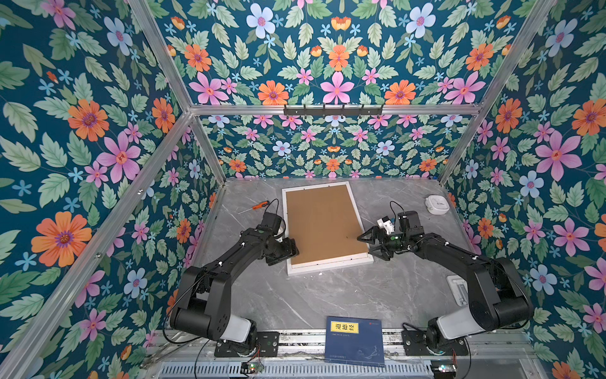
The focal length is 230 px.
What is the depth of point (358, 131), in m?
1.05
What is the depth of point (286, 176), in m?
1.25
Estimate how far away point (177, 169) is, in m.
0.91
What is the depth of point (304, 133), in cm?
105.0
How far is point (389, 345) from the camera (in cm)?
75.3
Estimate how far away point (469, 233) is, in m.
1.06
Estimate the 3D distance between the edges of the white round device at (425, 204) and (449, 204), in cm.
11.7
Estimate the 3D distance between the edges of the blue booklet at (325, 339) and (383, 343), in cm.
18.9
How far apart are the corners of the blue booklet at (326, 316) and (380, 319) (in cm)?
18.4
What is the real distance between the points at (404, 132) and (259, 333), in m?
0.99
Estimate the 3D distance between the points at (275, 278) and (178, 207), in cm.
47.5
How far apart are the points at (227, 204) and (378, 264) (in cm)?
75.3
